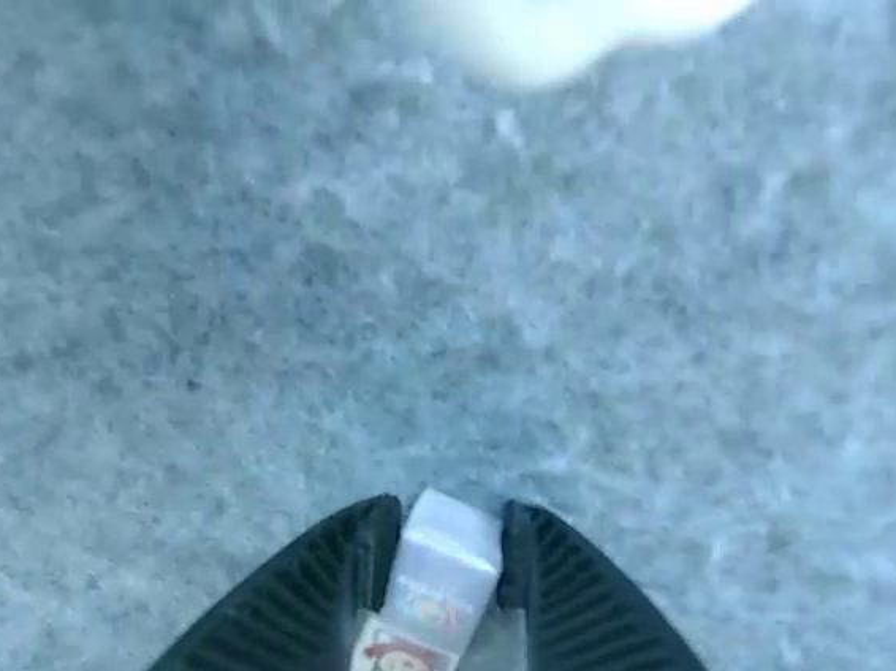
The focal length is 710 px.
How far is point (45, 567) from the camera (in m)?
0.159
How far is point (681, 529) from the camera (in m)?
0.121
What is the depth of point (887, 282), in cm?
10.4
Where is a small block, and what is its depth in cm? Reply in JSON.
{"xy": [423, 625], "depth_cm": 11.7}
